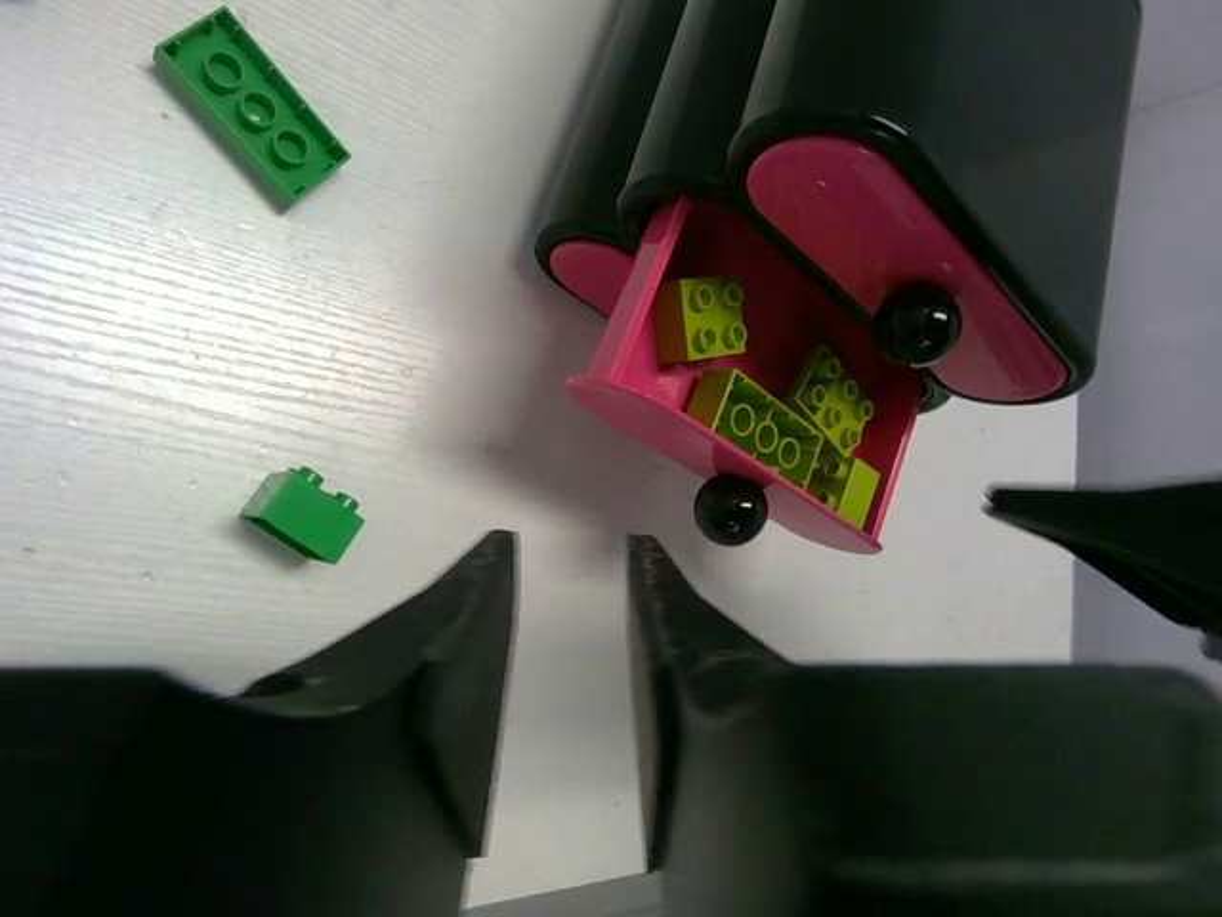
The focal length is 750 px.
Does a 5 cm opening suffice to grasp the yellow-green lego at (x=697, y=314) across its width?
yes
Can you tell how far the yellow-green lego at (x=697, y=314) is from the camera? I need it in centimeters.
29.4
